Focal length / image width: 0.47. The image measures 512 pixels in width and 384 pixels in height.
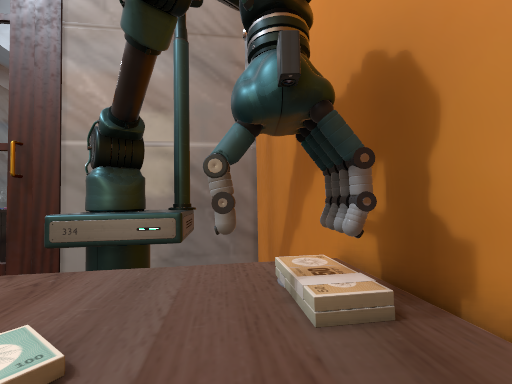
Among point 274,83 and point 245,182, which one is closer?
point 274,83

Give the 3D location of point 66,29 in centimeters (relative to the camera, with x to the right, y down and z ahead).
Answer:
(-96.1, -82.4, 126.7)

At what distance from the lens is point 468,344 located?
167mm

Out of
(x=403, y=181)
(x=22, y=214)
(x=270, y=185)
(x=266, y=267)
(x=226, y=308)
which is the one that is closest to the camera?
(x=226, y=308)

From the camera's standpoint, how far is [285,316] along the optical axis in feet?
0.696

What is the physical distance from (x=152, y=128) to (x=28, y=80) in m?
0.634

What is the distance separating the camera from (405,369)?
144 mm

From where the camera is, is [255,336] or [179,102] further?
[179,102]

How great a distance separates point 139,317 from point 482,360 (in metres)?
0.245

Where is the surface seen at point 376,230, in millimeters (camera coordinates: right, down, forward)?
(155, 49, 321)

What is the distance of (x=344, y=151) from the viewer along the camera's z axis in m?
0.198

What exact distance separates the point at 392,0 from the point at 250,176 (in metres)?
1.107

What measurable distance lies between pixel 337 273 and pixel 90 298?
10.10 inches

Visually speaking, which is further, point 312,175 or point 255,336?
point 312,175

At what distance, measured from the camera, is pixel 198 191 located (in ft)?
4.353

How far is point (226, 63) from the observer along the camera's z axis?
54.11 inches

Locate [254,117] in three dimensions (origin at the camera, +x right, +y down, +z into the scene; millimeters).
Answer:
(-1, -63, 212)

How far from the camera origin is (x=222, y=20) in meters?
1.380

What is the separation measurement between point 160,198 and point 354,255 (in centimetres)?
112.8

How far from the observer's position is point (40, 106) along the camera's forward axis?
122.7 cm

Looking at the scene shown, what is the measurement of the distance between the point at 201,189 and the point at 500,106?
124.3 centimetres

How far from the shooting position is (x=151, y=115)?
1.308 meters

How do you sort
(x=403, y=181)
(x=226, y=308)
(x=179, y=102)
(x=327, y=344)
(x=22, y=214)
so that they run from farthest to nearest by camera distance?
(x=22, y=214) → (x=179, y=102) → (x=403, y=181) → (x=226, y=308) → (x=327, y=344)
